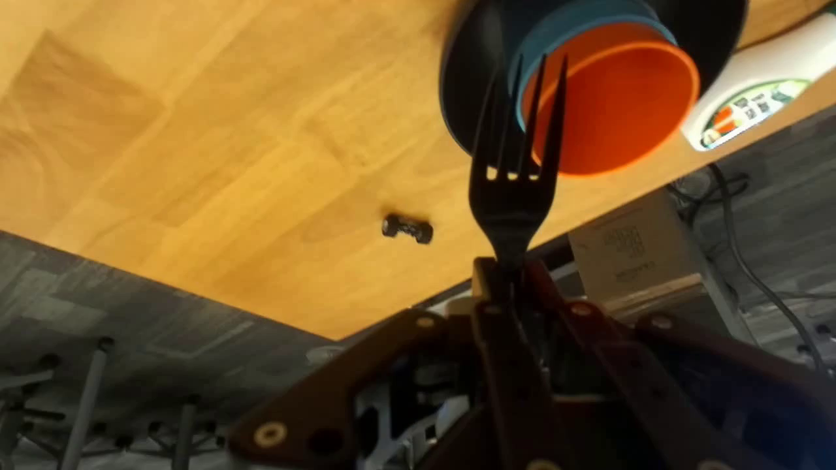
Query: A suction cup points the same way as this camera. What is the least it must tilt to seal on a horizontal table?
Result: 55°
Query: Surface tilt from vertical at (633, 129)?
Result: 11°
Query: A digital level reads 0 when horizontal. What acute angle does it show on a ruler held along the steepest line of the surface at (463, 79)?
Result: 60°
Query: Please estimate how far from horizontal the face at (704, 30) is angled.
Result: 65°
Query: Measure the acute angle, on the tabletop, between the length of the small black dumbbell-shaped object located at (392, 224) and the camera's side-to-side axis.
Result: 25°
